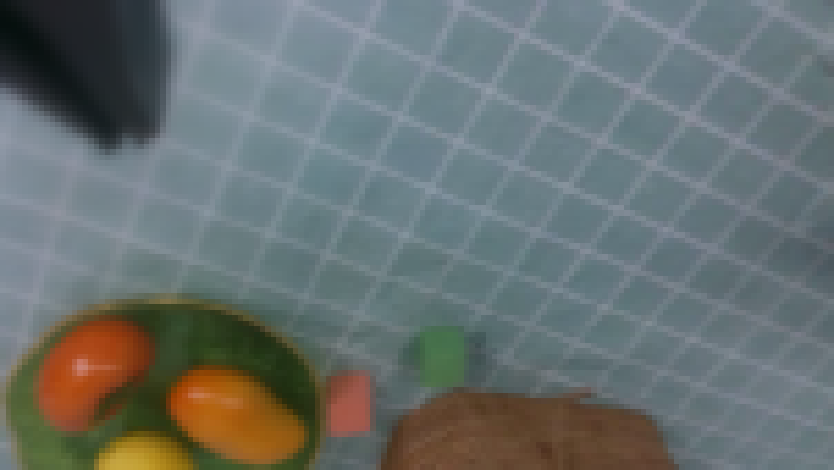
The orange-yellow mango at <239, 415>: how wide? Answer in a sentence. My estimate is 6.8cm.
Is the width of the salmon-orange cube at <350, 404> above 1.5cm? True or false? true
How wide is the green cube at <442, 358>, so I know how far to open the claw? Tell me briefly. roughly 3.8cm
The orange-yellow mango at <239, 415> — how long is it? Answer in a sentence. That's around 11.9cm.
